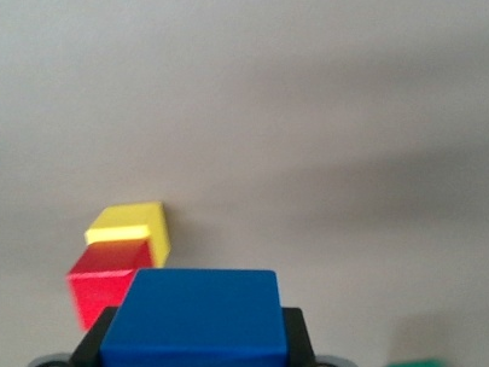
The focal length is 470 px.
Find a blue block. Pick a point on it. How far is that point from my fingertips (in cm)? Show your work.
Where the fingertips would meet: at (205, 333), depth ≈ 16.4 cm
Blue block: at (193, 348), depth ≈ 12.1 cm
Ahead = object depth - fingertip depth = 12.1 - 16.4 = -4.3 cm
Right of the fingertips ≈ 0.0 cm
Down from the fingertips ≈ -1.2 cm
Total distance = √(ahead² + right² + down²) = √((-4.3)² + 0.0² + (-1.2)²) = 4.5 cm
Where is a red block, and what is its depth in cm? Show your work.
Position in the image: (100, 277)
Opposite edges: (77, 310), (131, 240)
Size in pixels = √((131 - 77)² + (310 - 240)²) = 88 px
Physical size ≈ 6.2 cm
Depth = focal length × physical size / size in pixels = 470 × 6.2 / 88 = 33.1 cm
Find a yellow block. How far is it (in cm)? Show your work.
Position in the image: (127, 221)
Opposite edges: (99, 215), (168, 237)
Size in pixels = √((168 - 99)² + (237 - 215)²) = 72 px
Physical size ≈ 6.1 cm
Depth = focal length × physical size / size in pixels = 470 × 6.1 / 72 = 39.8 cm
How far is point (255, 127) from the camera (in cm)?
37.9
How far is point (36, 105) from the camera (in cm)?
38.8
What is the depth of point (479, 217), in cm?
39.0
